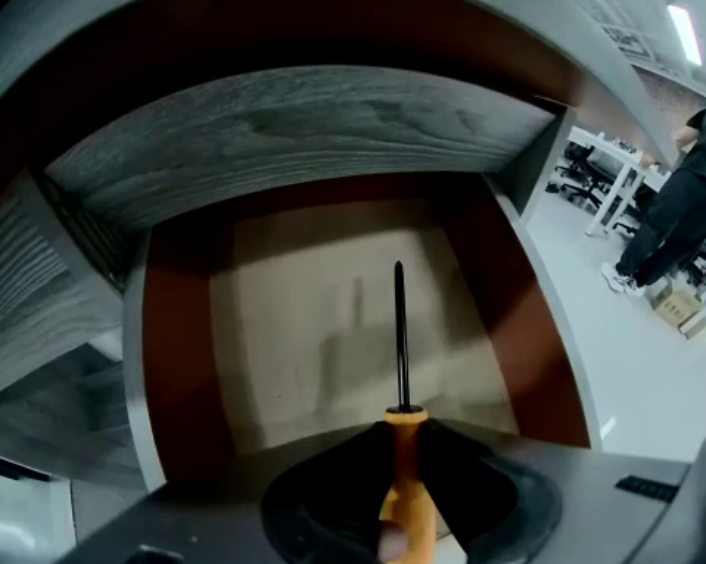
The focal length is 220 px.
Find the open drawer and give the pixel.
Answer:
(184, 337)

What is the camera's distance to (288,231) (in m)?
0.16

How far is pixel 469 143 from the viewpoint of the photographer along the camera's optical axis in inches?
3.49

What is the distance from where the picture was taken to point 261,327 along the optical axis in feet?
0.42

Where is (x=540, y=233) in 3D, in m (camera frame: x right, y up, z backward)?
(1.341, 0.406, -1.279)

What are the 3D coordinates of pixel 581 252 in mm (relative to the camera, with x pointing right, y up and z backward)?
(1625, 279, -1111)

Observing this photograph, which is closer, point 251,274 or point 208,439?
point 208,439

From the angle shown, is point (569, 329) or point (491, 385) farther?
point (491, 385)

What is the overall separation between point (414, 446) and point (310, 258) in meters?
0.12

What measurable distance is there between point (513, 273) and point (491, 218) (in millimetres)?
35

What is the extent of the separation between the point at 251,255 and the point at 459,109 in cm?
14.0

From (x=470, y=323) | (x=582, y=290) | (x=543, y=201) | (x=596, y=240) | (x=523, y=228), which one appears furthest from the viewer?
(x=543, y=201)

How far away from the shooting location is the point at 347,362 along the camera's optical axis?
0.12 meters

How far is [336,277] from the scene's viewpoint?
14.2cm

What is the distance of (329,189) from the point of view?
0.515ft

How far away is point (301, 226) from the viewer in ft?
0.52

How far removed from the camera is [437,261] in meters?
0.15

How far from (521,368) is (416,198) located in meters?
0.15
